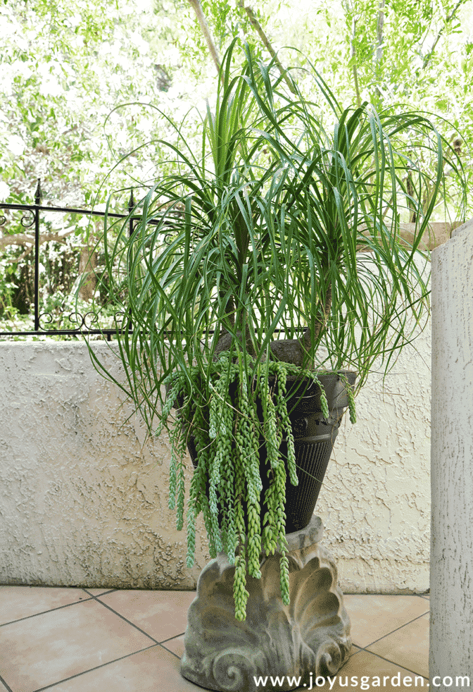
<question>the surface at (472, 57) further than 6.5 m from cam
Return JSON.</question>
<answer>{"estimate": false}</answer>
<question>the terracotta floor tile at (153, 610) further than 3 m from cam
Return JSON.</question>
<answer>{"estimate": false}</answer>
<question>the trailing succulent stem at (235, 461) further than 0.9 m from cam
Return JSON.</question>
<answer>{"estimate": true}</answer>
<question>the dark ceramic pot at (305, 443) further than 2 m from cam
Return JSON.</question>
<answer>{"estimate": false}</answer>
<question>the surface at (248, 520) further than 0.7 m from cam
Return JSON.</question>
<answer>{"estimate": true}</answer>
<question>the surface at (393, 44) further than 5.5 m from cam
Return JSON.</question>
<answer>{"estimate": false}</answer>
